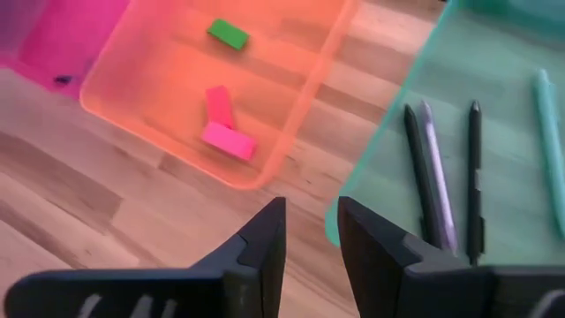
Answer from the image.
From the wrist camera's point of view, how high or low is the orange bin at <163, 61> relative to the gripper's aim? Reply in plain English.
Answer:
Shift 47 mm up to line up.
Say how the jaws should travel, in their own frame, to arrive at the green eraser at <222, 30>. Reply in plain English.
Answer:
81 mm left, 78 mm up and 241 mm forward, gripper frame.
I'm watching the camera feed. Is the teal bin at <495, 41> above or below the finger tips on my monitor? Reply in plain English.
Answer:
The teal bin at <495, 41> appears above the finger tips in the camera image.
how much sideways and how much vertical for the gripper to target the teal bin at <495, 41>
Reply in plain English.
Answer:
Roughly 187 mm right and 67 mm up.
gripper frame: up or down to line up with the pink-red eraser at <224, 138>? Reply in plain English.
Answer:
In the tool frame, the vertical direction toward the pink-red eraser at <224, 138> is down.
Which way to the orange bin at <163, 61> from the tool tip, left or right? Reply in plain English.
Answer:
I'd say left.
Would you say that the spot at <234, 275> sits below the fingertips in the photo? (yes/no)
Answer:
Yes.
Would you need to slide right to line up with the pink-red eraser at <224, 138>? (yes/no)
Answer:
no
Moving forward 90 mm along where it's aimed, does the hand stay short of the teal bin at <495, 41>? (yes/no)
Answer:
yes
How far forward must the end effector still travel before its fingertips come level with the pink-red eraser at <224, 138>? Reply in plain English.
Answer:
175 mm along the approach axis.
